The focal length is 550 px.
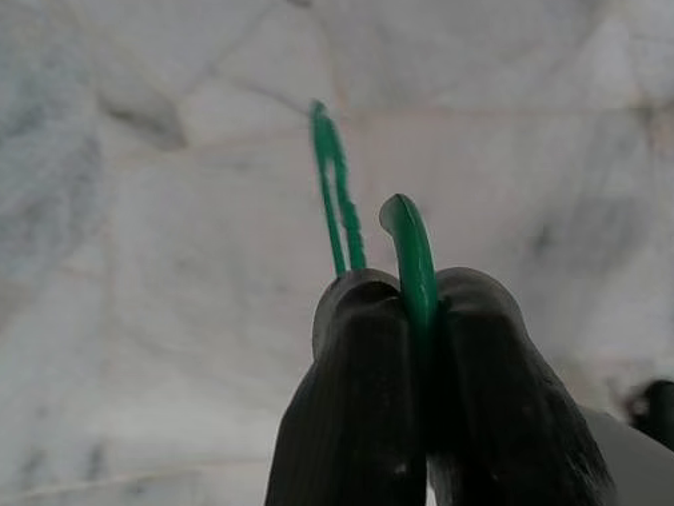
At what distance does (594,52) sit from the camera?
67.5 cm

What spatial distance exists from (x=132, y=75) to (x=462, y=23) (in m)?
0.413

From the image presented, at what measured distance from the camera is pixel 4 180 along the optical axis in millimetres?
666

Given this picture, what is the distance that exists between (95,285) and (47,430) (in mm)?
173

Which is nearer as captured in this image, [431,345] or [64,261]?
[431,345]

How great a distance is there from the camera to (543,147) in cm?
66.5

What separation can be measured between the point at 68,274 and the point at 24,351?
0.101 metres

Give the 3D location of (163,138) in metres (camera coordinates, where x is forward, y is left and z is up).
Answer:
(0.664, 0.206, 0.137)

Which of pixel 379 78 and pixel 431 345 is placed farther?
pixel 379 78

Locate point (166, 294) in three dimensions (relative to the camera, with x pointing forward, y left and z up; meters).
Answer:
(0.652, 0.200, -0.049)

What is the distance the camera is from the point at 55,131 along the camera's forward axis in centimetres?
67.0

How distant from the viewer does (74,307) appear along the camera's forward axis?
65.1 centimetres

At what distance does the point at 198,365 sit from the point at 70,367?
0.145m

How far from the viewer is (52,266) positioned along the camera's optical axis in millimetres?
655

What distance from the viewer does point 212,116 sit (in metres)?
0.663

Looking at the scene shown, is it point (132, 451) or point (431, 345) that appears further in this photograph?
point (132, 451)

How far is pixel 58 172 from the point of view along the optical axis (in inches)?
26.25
